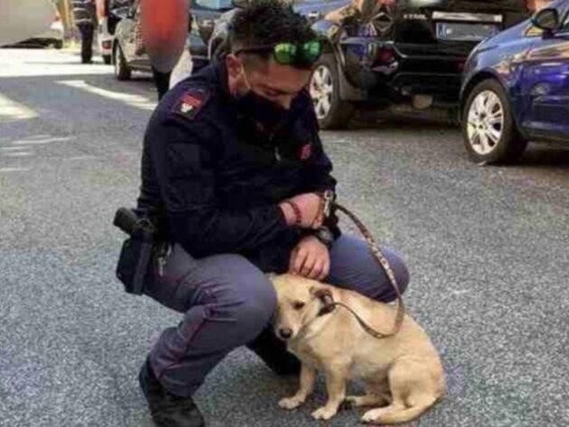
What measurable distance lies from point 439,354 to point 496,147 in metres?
3.82

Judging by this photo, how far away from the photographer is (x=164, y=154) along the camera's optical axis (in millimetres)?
2655

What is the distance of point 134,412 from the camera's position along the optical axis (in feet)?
9.64

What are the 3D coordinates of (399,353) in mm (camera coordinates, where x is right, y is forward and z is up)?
(340, 2839, -414)

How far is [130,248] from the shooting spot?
2774 millimetres

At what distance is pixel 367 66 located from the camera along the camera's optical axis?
8.15m

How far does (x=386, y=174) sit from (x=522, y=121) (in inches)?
39.6

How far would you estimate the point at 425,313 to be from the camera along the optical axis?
12.6ft

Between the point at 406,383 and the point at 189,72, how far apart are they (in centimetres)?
124

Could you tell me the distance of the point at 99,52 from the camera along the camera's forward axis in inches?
758

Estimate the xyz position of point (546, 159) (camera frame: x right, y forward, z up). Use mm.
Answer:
(2017, 7365, 418)

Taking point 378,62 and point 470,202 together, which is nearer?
point 470,202

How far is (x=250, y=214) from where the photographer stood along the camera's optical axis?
9.00 ft

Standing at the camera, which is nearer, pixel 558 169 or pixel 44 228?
pixel 44 228

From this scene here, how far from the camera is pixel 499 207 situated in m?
5.71

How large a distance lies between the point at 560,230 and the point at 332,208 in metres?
2.54

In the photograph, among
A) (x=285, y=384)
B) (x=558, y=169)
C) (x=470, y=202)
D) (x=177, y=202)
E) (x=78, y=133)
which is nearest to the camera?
(x=177, y=202)

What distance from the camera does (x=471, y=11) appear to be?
26.8ft

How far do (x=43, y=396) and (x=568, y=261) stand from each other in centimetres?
264

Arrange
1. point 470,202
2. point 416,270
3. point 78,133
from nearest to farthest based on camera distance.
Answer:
point 416,270, point 470,202, point 78,133

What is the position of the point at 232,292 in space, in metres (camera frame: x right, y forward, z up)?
(-0.14, 2.61, -0.22)

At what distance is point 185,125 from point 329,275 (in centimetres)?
69

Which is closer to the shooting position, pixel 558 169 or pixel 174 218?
pixel 174 218
